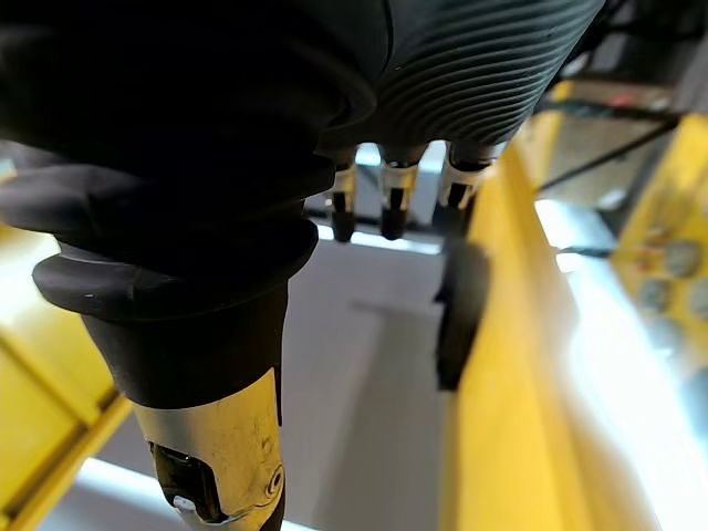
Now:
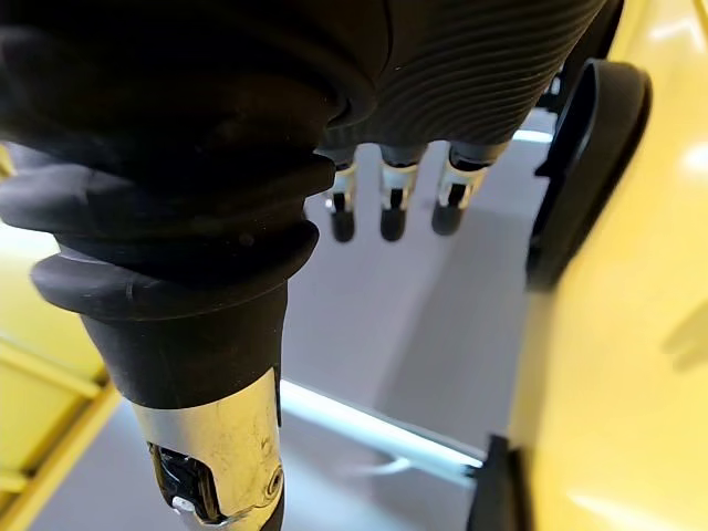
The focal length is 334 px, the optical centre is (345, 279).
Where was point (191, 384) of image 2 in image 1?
on the gripper
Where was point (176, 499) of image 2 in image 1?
on the gripper
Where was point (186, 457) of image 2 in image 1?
on the gripper
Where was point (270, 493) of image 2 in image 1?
on the gripper
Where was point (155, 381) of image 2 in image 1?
on the gripper
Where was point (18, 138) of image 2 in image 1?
on the gripper
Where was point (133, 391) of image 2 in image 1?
on the gripper
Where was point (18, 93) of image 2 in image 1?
on the gripper
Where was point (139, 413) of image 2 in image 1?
on the gripper
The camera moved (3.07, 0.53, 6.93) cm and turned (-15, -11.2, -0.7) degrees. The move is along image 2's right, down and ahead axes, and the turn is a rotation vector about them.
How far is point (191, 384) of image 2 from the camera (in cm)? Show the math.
Same point in image 1: it moves with the camera, so can't triangulate
Depth ≈ 7.5 cm
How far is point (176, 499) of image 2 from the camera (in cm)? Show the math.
Same point in image 1: it moves with the camera, so can't triangulate
Depth ≈ 9.1 cm
